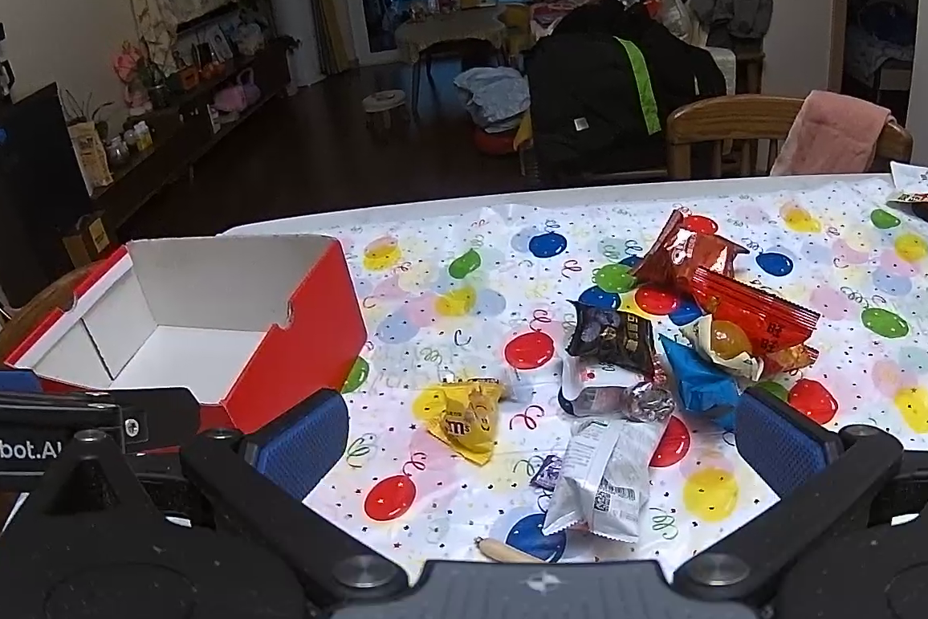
Prompt: the dark snack packet at (608, 336), width
Response: My estimate is 0.041 m.

Prompt: Work out how long the dark snack packet at (608, 336) is.
Response: 0.060 m.

Prompt: Could you work out the distance between the yellow candy bag at (466, 423) and the dark snack packet at (608, 336)?
Response: roughly 0.121 m

